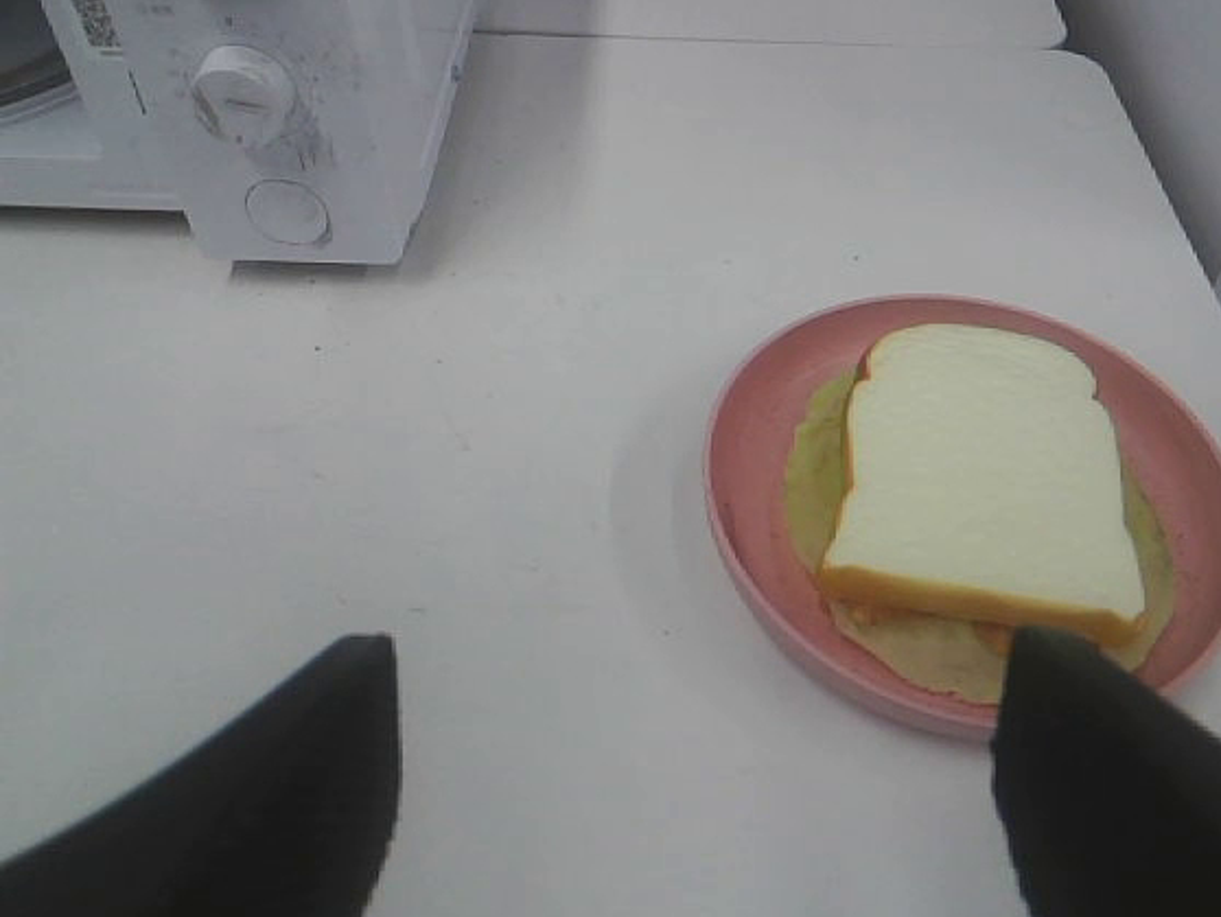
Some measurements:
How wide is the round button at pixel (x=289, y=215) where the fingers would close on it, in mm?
A grasp on the round button at pixel (x=289, y=215) requires a jaw opening of about 37 mm.
